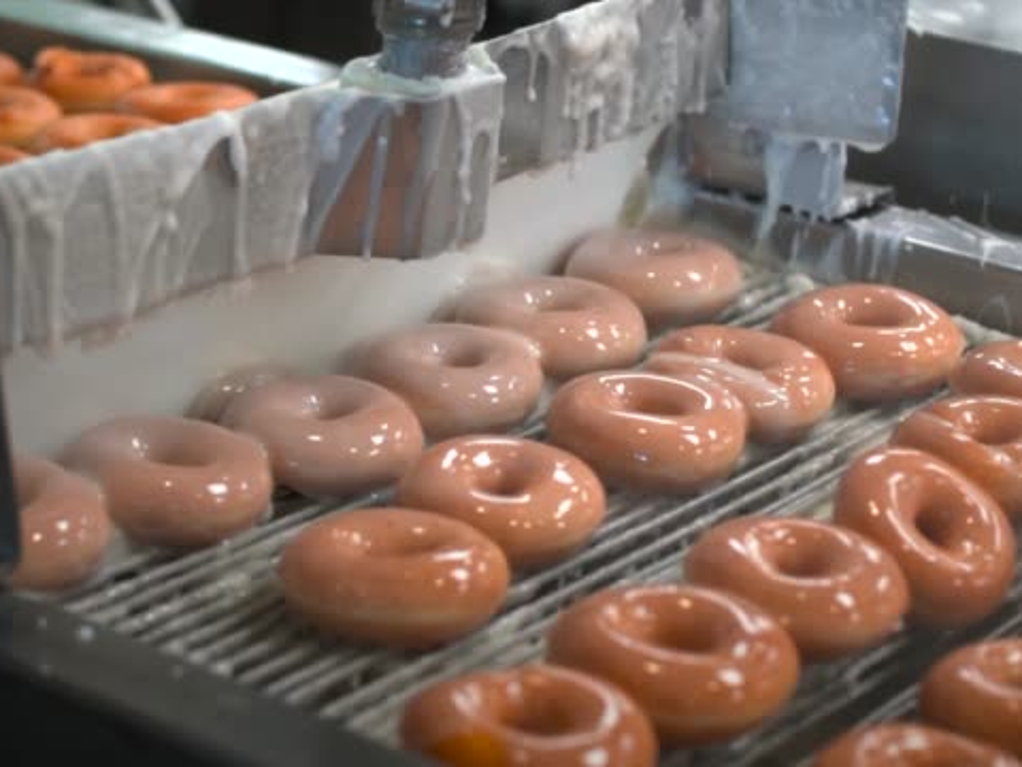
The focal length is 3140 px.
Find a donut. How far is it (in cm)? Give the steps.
Pixel: (682, 657)
Edges: (556, 623), (793, 689)
Apparent span = sqrt((793 - 556)^2 + (689 - 623)^2) = 246 px
Actual span: about 8.8 cm
Distance from the camera = focal length * actual span / apparent span = 3140 * 8.8 / 246 = 112.3 cm
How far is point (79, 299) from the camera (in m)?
1.196
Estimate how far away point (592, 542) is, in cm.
125.8
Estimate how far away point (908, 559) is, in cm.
121.7
